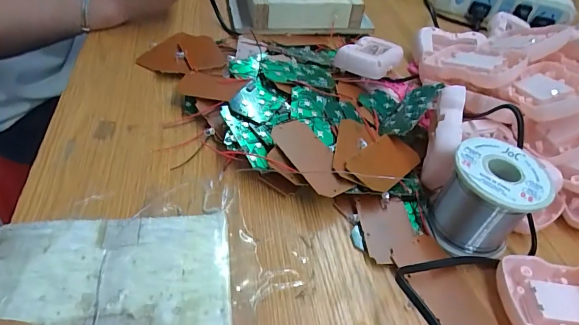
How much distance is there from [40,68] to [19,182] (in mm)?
273

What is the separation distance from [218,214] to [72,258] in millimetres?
93

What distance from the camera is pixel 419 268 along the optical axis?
0.24m

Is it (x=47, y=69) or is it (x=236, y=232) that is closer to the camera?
(x=236, y=232)

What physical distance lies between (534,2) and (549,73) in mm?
281

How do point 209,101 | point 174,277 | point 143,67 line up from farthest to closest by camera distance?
point 143,67
point 209,101
point 174,277

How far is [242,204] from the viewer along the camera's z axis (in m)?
0.28

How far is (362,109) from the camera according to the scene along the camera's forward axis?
1.210 ft

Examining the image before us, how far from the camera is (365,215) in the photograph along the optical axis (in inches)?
11.22

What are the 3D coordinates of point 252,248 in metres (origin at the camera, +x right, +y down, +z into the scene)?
(-0.025, 0.058, 0.260)

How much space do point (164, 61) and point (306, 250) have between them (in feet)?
0.85

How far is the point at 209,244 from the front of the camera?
251 mm

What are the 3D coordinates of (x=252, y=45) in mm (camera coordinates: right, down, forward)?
(-38, -120, 396)

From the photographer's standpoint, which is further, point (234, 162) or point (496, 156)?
point (234, 162)

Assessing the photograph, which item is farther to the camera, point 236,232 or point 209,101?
point 209,101

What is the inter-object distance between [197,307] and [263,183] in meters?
0.11

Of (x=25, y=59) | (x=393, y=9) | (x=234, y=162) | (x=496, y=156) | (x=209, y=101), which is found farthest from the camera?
(x=393, y=9)

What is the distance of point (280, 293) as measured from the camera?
238 millimetres

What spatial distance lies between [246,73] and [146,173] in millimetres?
140

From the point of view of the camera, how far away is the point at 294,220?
282mm

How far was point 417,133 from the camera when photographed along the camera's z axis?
1.181ft

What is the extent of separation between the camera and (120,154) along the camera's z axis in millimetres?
305

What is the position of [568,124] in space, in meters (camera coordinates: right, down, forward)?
(0.226, -0.031, 0.312)
